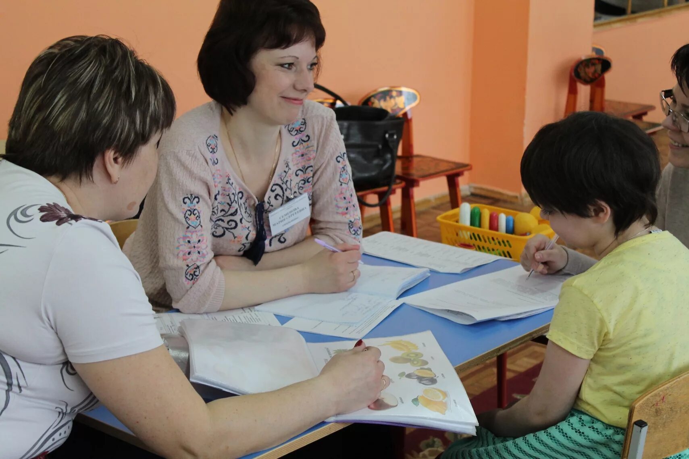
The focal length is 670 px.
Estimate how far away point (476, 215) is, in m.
2.26
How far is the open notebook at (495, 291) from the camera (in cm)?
153.5
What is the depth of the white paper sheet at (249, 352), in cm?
115.8
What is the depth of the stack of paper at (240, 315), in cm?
147.9
